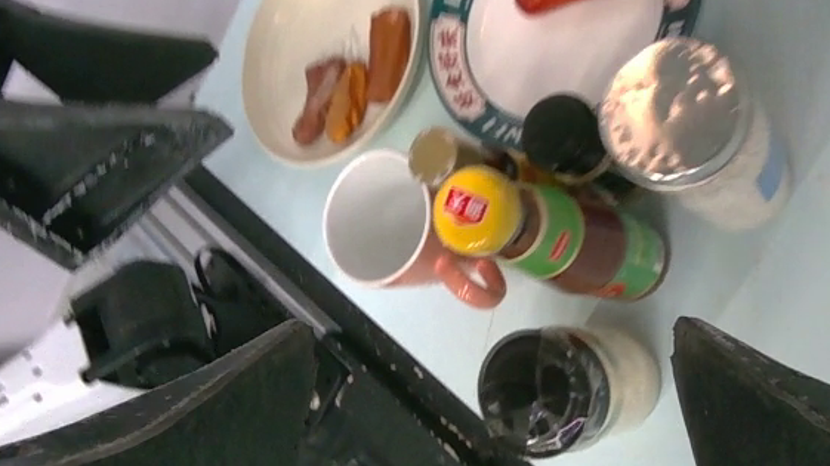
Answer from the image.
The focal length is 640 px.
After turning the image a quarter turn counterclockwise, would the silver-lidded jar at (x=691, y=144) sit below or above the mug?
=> Above.
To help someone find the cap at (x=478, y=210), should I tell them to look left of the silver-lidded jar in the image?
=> Yes.
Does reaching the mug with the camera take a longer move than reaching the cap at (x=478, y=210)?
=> Yes.
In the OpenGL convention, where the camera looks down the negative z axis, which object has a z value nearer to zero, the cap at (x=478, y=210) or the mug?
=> The cap.
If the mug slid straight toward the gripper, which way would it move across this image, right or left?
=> Right.
